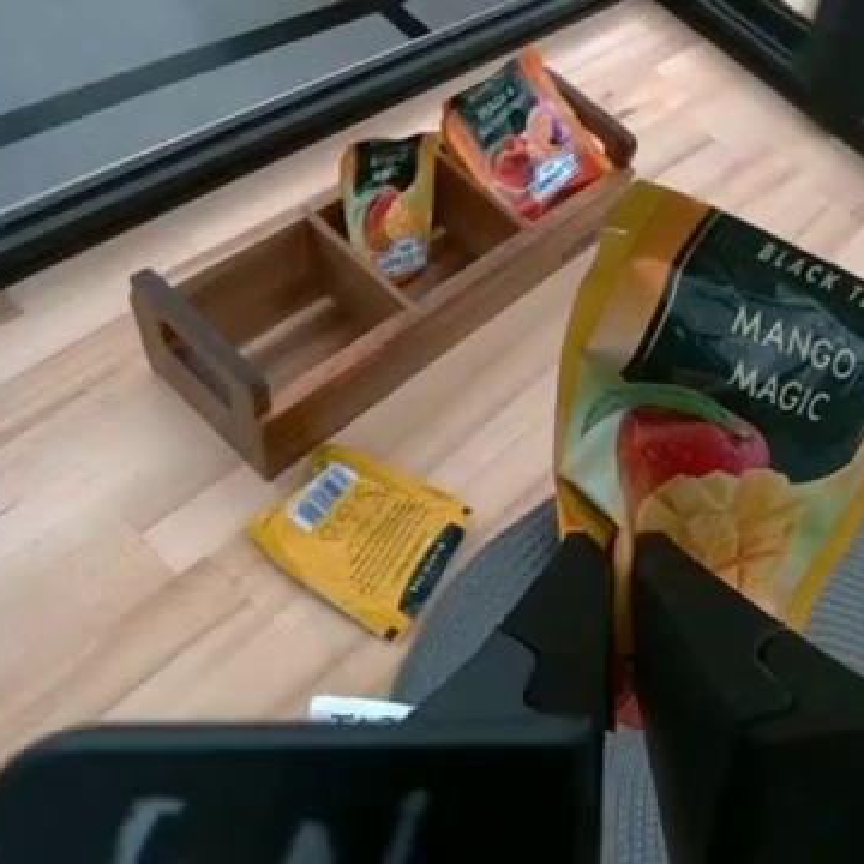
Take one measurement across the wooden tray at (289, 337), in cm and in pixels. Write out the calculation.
Real span ≈ 24.4 cm
Opposite edges: (175, 388), (629, 173)
Span in pixels = sqrt((629 - 175)^2 + (388 - 173)^2) = 502 px
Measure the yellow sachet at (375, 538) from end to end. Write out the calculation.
Real span ≈ 6.4 cm
Opposite edges: (303, 490), (437, 580)
Span in pixels = sqrt((437 - 303)^2 + (580 - 490)^2) = 161 px
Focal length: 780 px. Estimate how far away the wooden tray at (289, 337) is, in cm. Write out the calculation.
Depth = focal length * real span / span in pixels = 780 * 24.4 / 502 = 37.9 cm
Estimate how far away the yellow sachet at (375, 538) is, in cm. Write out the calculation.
Depth = focal length * real span / span in pixels = 780 * 6.4 / 161 = 31.0 cm
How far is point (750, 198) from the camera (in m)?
0.501
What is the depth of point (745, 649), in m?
0.071
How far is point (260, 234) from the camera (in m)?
0.329
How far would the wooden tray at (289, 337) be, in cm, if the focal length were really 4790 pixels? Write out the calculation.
Depth = focal length * real span / span in pixels = 4790 * 24.4 / 502 = 232.8 cm
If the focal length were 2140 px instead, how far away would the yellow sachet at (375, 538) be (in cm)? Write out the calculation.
Depth = focal length * real span / span in pixels = 2140 * 6.4 / 161 = 85.1 cm
